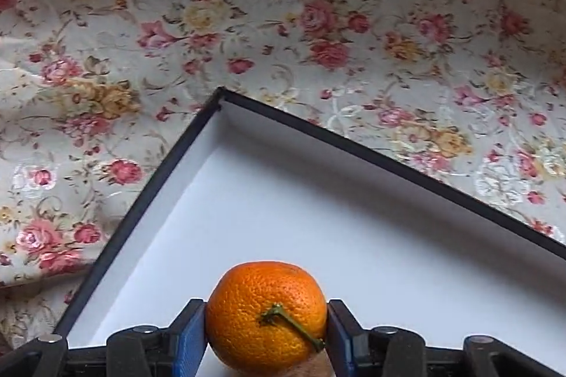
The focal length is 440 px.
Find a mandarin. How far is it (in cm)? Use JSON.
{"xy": [266, 311], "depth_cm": 12.8}
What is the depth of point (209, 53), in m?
0.292
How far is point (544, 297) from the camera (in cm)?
23.2
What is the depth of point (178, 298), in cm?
25.0
